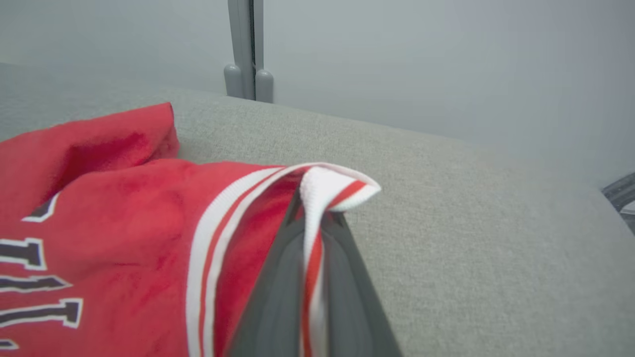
**Question:** Less than 30 cm between the lens and the grey post at (248, 49)?
A) No B) Yes
**Answer:** A) No

**Question:** what is distance of the spot at (553, 125) to the camera
A) 18.1 cm B) 31.3 cm C) 54.0 cm
**Answer:** C) 54.0 cm

**Question:** Which of the spot at (162, 43) and the spot at (477, 307) is the camera farther from?
A) the spot at (477, 307) B) the spot at (162, 43)
**Answer:** B) the spot at (162, 43)

**Question:** Between the spot at (477, 307) and the grey post at (248, 49), what's the distance?
A) 81.5 cm B) 56.3 cm
**Answer:** B) 56.3 cm

